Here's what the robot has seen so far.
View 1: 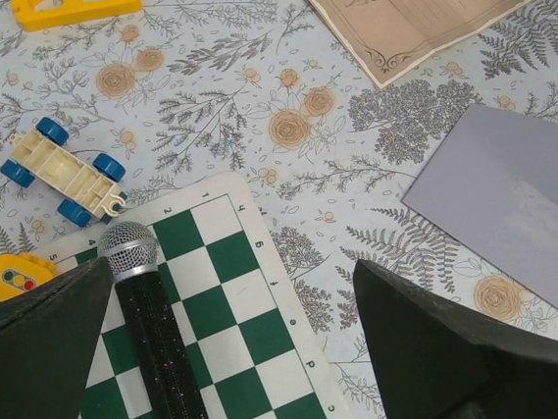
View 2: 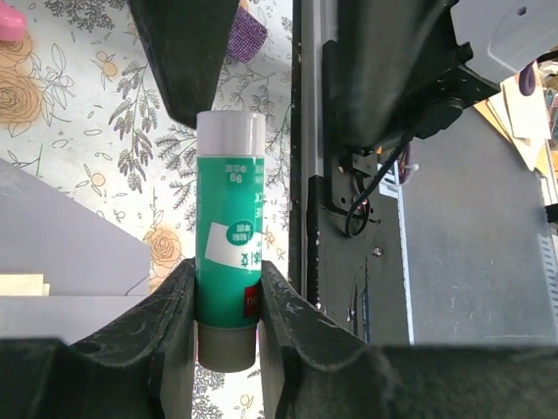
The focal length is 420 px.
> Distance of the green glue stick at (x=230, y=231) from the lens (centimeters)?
Close to 11.3 cm.
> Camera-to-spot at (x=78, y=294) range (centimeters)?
It's roughly 24.6 cm from the lens.
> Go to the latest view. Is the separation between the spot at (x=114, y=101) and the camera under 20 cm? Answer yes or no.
No.
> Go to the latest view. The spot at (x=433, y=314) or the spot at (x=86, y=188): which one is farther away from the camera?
The spot at (x=433, y=314).
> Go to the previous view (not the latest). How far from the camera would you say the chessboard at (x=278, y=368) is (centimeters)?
Somewhere near 34.9 cm.
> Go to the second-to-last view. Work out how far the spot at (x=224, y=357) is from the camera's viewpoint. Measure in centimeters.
The camera is 34.8 cm from the spot at (x=224, y=357).
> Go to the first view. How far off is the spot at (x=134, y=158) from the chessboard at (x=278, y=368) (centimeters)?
Roughly 23.0 cm in a straight line.
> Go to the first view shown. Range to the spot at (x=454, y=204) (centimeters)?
Depth: 40.0 cm.
